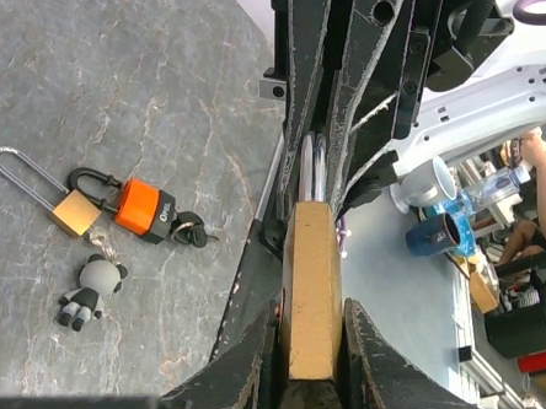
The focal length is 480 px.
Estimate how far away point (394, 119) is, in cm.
22.5
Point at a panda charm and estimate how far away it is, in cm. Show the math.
Position in the image: (100, 278)
Edge pixels: (67, 326), (112, 261)
Apparent size = √((112 − 67)² + (326 − 261)²) = 79 px
True size ≈ 5.4 cm
Depth = focal length × true size / apparent size = 480 × 5.4 / 79 = 32.8 cm
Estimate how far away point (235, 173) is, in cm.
54.5
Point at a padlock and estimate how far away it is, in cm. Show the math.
Position in the image: (75, 214)
Edge pixels: (1, 148), (89, 226)
Apparent size = √((89 − 1)² + (226 − 148)²) = 118 px
True size ≈ 8.0 cm
Depth = focal length × true size / apparent size = 480 × 8.0 / 118 = 32.5 cm
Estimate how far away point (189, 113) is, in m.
0.517
